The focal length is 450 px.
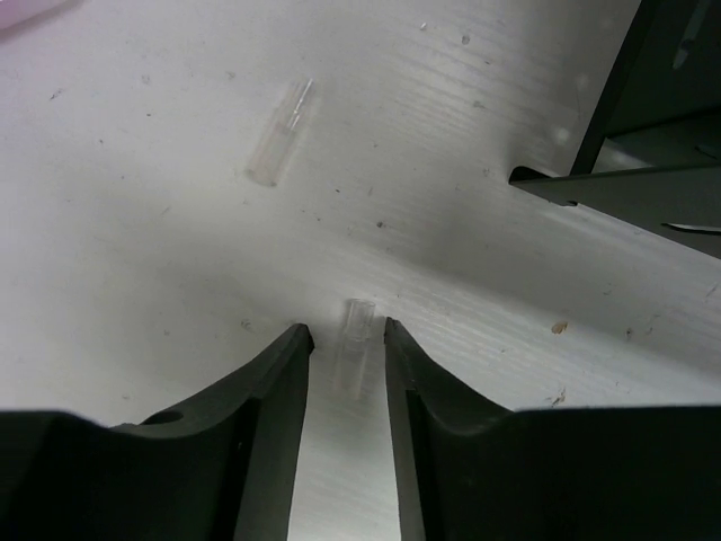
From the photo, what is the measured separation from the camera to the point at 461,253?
14.8cm

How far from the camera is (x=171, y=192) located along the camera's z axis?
14.4 cm

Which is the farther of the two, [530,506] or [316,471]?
[316,471]

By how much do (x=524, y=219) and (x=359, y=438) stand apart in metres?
0.10

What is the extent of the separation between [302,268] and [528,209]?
0.252 feet

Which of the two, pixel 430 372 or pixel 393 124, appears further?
pixel 393 124

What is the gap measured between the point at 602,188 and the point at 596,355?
3.10 inches

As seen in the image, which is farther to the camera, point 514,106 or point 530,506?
point 514,106

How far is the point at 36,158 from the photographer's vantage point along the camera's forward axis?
0.14 m

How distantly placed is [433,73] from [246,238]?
0.260 feet

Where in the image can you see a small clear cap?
(357, 344)

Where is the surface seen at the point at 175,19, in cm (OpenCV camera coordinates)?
(-5.8, -7.8, 13.5)

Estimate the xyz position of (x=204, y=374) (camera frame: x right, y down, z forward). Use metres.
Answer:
(-0.055, 0.035, 0.155)

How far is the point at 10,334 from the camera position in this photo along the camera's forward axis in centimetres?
15.2

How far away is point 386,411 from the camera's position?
0.16 meters

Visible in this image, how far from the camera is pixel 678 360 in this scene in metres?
0.15

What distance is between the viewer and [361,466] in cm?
16.1

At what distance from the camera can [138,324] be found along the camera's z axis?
0.15 meters
